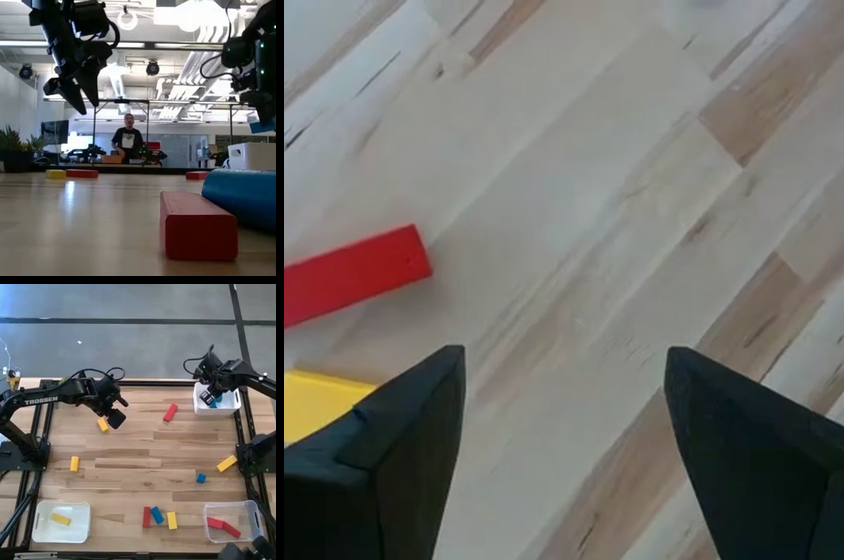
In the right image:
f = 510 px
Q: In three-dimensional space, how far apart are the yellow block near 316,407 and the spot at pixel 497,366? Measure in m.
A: That's roughly 0.083 metres.
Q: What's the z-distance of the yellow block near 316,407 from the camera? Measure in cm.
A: Looks like 20.6 centimetres.
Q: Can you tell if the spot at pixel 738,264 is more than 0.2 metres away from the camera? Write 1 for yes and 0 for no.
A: 1
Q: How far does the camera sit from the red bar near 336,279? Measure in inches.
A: The depth is 8.2 inches.
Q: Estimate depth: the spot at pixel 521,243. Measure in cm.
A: Close to 24.6 centimetres.
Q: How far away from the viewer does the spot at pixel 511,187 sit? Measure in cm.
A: 24.6 centimetres or so.
